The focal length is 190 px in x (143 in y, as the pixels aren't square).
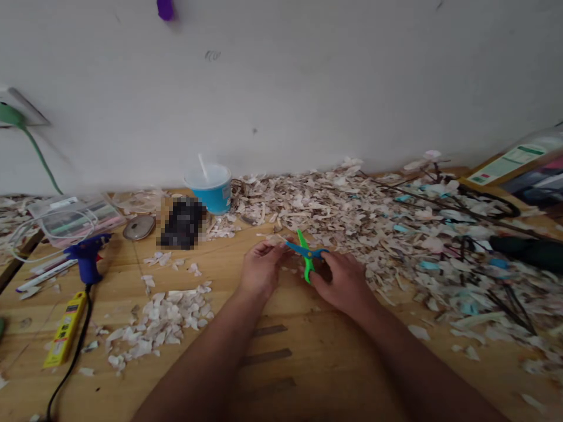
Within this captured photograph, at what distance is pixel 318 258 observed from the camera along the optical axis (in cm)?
36.6

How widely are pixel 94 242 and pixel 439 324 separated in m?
0.640

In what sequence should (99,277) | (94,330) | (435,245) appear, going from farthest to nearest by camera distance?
1. (435,245)
2. (99,277)
3. (94,330)

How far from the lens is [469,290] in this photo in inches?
15.12

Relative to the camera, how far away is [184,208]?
0.416 m

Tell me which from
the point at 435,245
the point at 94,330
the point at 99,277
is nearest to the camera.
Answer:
the point at 94,330

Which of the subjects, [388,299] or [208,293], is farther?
[388,299]

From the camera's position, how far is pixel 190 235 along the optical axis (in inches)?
16.60

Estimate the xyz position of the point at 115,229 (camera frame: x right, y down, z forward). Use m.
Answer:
(-0.405, 0.060, 0.384)

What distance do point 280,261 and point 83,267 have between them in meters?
0.380

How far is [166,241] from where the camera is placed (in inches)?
15.75

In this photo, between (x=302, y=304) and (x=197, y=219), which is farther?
(x=197, y=219)

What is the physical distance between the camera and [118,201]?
0.426m

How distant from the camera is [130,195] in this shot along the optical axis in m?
0.448

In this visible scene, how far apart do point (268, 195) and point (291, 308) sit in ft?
1.071

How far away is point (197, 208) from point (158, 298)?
25.4 cm

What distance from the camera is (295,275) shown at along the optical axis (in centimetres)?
37.4

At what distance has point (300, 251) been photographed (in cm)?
33.6

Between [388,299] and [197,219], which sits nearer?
[388,299]

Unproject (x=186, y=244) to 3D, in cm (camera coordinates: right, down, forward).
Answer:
(-23.2, 10.8, 41.6)

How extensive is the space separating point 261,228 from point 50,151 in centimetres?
50.9

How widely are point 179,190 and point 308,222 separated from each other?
0.374 m

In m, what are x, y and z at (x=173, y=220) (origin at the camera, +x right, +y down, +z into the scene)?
(-0.261, 0.030, 0.407)
